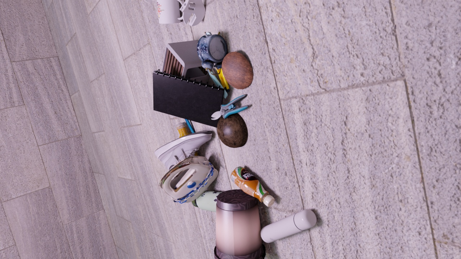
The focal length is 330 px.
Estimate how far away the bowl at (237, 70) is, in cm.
96.8
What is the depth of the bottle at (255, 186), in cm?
104.4
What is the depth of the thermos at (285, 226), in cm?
97.0
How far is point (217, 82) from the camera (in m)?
1.054
